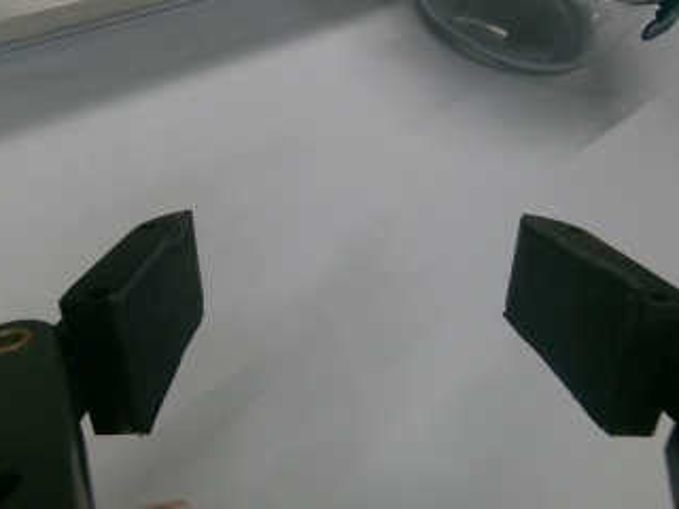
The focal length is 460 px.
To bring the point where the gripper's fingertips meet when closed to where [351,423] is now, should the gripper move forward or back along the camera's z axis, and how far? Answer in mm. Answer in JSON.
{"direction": "forward", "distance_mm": 31}

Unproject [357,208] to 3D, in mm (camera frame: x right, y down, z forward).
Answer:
(7, -19, 187)

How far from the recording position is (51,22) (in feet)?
0.63

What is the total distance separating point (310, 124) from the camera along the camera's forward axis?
0.21 meters

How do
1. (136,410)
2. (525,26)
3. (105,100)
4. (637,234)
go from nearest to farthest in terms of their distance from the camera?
1. (136,410)
2. (105,100)
3. (637,234)
4. (525,26)

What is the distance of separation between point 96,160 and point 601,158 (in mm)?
234

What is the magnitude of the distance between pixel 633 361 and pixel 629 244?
0.16 m

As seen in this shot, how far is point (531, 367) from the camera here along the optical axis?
0.550ft

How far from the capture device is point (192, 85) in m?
0.20

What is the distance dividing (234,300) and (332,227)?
0.05 meters

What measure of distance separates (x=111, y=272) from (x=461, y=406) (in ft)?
0.40

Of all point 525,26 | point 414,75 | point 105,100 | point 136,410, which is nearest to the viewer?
point 136,410

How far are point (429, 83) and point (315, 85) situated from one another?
6.2cm

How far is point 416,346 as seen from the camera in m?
0.16

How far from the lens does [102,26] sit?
0.685 feet

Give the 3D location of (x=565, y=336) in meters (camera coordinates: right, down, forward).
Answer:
(0.044, 0.016, 0.090)

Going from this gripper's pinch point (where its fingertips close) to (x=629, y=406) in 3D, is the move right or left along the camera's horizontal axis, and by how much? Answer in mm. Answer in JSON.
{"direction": "right", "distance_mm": 43}

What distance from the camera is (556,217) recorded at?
208mm

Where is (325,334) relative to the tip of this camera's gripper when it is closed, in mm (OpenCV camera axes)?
(-11, 21, 44)

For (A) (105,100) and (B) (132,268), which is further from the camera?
(A) (105,100)

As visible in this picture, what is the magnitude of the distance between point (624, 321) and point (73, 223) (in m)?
0.16

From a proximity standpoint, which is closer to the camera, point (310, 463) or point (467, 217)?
point (310, 463)

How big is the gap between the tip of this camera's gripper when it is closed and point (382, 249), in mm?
68

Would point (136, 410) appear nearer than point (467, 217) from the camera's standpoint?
Yes

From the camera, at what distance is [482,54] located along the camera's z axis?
25.9 centimetres

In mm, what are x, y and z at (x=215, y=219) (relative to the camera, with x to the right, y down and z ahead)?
(-47, -13, 170)

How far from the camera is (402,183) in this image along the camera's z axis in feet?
0.66
